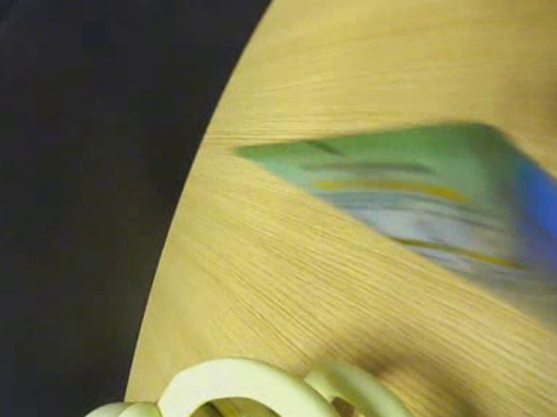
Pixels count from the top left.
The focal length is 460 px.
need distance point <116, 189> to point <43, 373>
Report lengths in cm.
Just about 32.5cm.
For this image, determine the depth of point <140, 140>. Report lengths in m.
The camera is 0.511m from point <140, 140>.
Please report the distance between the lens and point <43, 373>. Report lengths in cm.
Looks like 56.5cm.
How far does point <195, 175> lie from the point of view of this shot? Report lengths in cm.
It's 55.1cm away.
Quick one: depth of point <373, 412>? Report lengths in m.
Maybe 0.143m.
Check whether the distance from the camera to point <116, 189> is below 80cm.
yep
